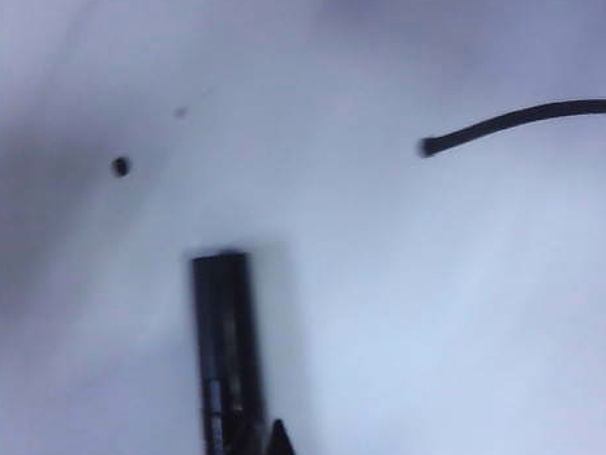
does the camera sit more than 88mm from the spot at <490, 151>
yes
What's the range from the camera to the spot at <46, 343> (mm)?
169mm
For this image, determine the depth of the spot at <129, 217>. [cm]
16.8cm
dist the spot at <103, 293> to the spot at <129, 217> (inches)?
0.9in
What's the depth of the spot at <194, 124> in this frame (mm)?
167mm
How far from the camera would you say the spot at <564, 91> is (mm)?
158mm
